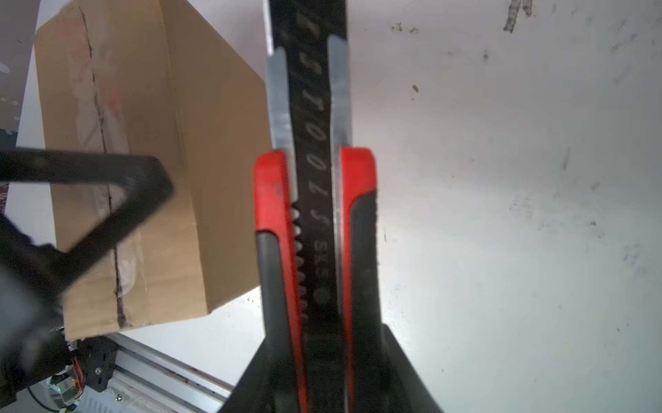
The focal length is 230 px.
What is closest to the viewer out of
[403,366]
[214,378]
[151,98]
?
[403,366]

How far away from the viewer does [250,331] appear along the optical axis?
312 millimetres

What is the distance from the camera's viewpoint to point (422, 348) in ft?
0.846

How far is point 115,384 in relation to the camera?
0.362 m

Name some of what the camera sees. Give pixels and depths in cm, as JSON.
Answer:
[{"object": "box", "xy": [150, 143], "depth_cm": 15.5}]

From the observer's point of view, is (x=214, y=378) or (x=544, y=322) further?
(x=214, y=378)

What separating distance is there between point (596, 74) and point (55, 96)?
483 mm

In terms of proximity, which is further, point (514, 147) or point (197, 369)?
point (197, 369)

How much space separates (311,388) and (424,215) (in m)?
0.231

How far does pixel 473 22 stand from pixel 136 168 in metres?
0.340

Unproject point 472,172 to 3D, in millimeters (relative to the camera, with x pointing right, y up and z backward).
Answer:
(155, 31, -252)

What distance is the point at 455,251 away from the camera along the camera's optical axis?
0.253 metres

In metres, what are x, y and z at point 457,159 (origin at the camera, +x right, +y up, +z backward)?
(0.141, 0.045, -0.257)

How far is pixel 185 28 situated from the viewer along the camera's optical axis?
175mm

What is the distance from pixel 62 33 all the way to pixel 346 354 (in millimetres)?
290

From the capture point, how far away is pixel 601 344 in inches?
8.60

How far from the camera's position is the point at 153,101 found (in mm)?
156

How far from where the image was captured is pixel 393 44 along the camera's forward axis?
0.280 meters
